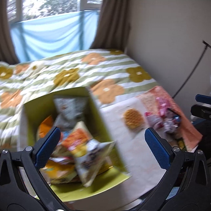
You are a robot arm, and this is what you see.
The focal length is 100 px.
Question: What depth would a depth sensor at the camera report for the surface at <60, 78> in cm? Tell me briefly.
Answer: Somewhere near 81.3 centimetres.

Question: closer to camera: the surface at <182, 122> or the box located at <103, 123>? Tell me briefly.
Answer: The closer one is the box located at <103, 123>.

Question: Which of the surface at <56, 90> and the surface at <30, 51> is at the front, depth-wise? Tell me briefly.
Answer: I'd say the surface at <56, 90>.

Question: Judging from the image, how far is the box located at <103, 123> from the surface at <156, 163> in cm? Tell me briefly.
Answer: About 26.8 centimetres apart.

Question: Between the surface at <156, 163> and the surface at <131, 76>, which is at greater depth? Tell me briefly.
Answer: The surface at <131, 76> is further.

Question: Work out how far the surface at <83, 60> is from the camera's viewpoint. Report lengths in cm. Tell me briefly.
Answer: The depth is 102.8 centimetres.

